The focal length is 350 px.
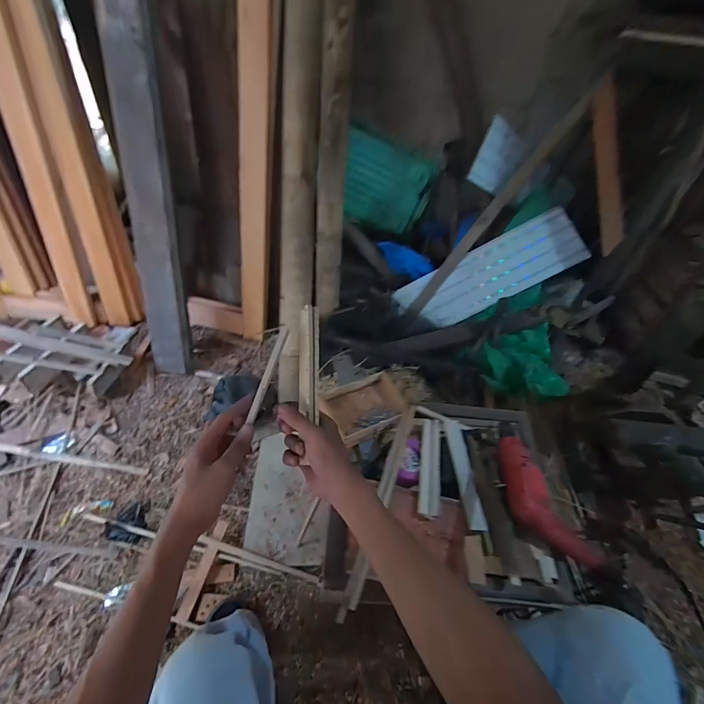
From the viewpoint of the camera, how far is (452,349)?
3.926 feet

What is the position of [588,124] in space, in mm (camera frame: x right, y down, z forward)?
(688, -663, 1013)

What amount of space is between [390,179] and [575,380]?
106.0 centimetres

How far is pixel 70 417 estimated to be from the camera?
103.1 cm

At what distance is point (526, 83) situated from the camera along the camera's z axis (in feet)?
3.801

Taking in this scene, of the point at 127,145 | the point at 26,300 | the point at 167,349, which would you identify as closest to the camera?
the point at 127,145

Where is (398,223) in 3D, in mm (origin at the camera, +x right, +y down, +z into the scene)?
(206, -568, 1532)

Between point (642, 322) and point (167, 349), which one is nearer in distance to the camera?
point (167, 349)

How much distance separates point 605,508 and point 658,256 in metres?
0.896

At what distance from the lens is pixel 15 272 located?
3.986ft

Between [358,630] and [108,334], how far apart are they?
1231mm

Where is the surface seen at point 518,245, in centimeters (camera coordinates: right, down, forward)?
(57.5, -36.8, 120.0)

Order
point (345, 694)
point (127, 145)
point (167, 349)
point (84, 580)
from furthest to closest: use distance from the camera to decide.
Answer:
point (167, 349) > point (127, 145) > point (84, 580) > point (345, 694)

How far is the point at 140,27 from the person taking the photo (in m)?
0.833

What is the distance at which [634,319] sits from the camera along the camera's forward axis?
139.9 cm

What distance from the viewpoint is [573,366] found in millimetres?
1247

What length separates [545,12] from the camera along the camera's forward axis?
1.048 m

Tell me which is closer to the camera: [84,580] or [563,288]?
[84,580]

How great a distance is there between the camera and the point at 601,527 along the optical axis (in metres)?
0.960

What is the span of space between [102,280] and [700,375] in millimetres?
1738

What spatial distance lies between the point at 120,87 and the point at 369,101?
0.825 meters

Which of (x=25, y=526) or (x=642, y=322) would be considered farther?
(x=642, y=322)

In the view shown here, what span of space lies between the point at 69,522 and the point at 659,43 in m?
1.866
